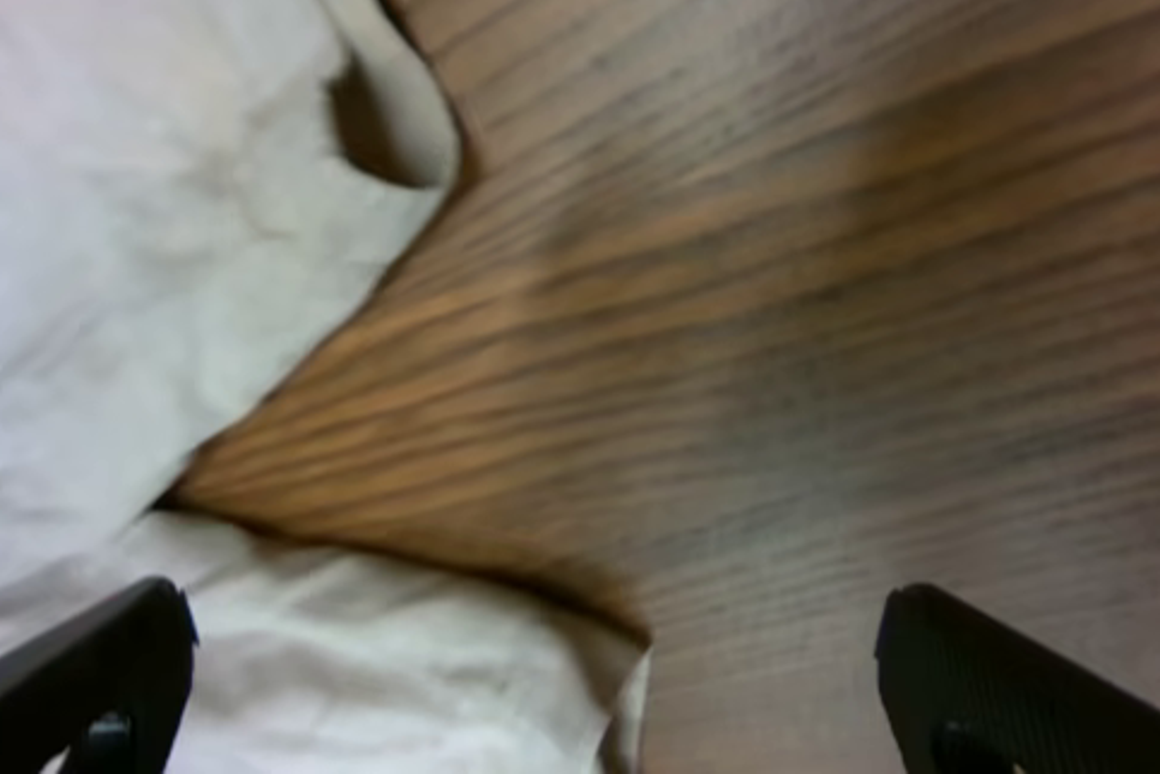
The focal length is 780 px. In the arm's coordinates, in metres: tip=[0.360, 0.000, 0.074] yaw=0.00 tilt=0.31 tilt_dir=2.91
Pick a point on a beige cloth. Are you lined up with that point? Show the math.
Beige cloth: pixel (85, 231)
Going straight down, the gripper lands at: (651, 365)
Error right in the picture: about -0.157 m
Error up in the picture: about 0.019 m
Picture right, in the arm's axes = (cos(yaw), sin(yaw)) = (cos(0.00), sin(0.00)) = (1.000, 0.000)
Picture up, in the arm's axes = (-sin(yaw), cos(yaw)) = (0.000, 1.000)
Move = error right * picture right + error up * picture up = -0.157 * (1.000, 0.000) + 0.019 * (0.000, 1.000) = (-0.157, 0.019) m
Goal = tip + move = (0.360, 0.000) + (-0.157, 0.019) = (0.203, 0.019) m
Length of the move = sqrt((-0.157)^2 + 0.019^2) = 0.158 m
Lined up (within 0.02 m)? 0.158 >= 0.02, so no
